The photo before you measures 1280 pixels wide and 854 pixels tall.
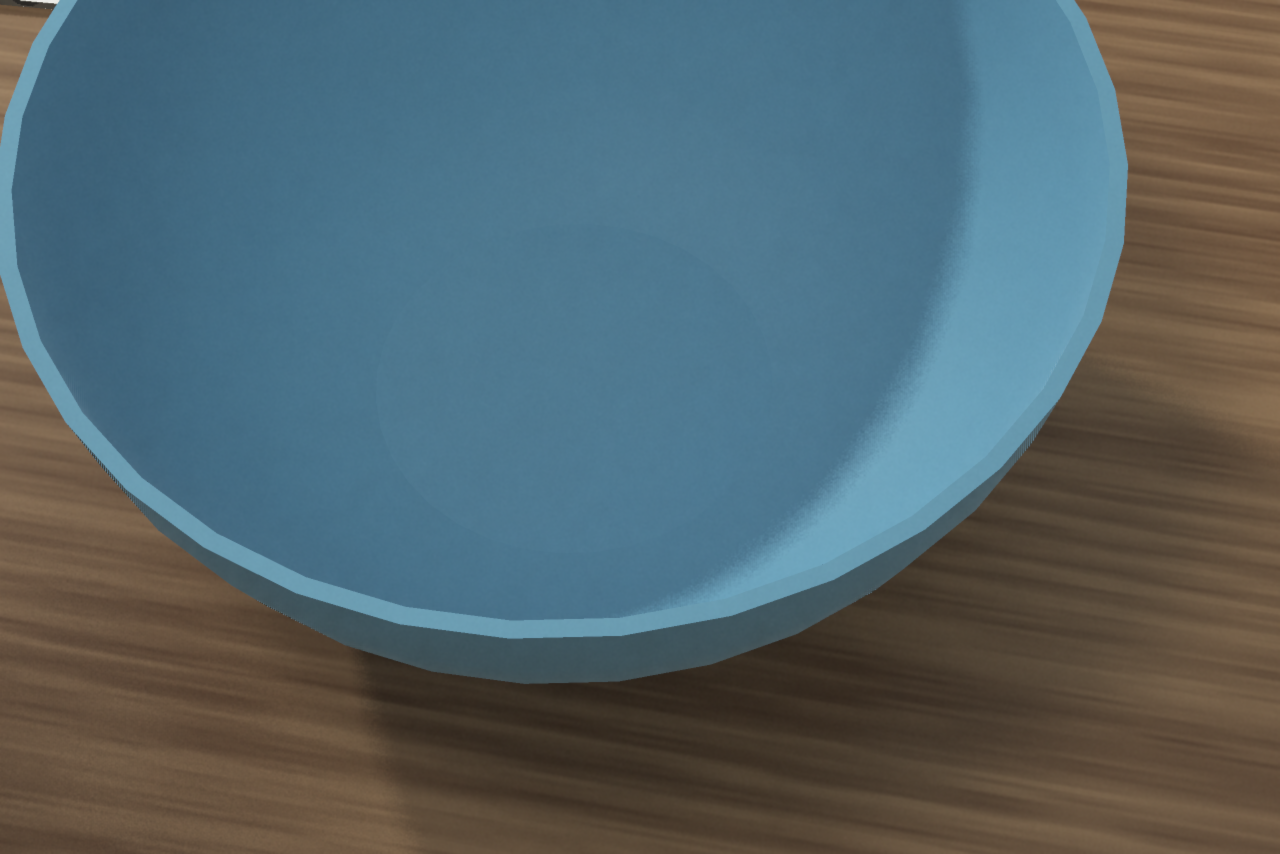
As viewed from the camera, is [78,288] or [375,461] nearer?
[78,288]

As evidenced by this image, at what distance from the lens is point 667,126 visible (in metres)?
0.49

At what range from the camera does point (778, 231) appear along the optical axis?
18.95 inches

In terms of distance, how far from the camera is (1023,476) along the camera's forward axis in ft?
1.51

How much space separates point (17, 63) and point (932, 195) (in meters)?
0.20

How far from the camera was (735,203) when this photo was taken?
0.49 metres

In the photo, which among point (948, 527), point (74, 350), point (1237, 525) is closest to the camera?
point (948, 527)

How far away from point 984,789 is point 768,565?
5.5 cm

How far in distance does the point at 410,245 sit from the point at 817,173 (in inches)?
3.23

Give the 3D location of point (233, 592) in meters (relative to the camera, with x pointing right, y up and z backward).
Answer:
(-0.075, -0.031, -0.447)

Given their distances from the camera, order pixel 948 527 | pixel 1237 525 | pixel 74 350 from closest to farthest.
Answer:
pixel 948 527 → pixel 74 350 → pixel 1237 525

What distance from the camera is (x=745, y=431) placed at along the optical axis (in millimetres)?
461

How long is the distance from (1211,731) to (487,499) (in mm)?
138

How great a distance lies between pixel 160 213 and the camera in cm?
45.0

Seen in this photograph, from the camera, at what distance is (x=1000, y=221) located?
17.44 inches

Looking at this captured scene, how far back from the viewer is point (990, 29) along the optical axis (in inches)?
17.48

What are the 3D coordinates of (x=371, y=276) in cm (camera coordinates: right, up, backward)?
(-5.3, 3.0, -47.8)

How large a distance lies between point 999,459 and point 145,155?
0.571ft

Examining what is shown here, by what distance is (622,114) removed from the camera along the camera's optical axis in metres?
0.49

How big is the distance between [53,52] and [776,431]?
149mm

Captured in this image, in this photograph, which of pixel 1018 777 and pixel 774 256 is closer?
pixel 1018 777

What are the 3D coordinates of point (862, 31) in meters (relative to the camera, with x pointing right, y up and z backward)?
(0.043, 0.076, -0.468)

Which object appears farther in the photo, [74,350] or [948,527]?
[74,350]
